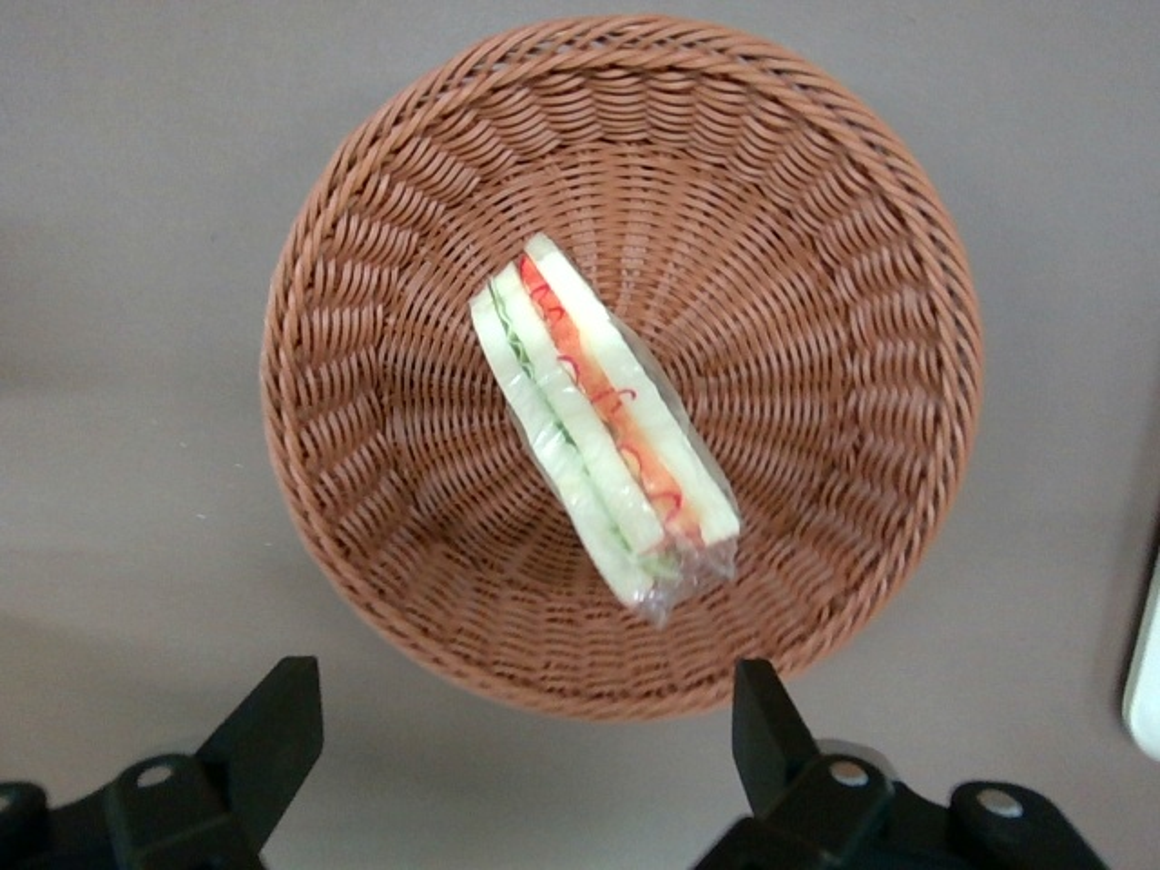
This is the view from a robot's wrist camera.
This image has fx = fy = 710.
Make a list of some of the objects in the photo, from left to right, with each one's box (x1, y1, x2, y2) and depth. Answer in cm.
brown wicker basket: [263, 16, 981, 720]; 31.1 cm
wrapped sandwich: [471, 234, 741, 624]; 22.5 cm

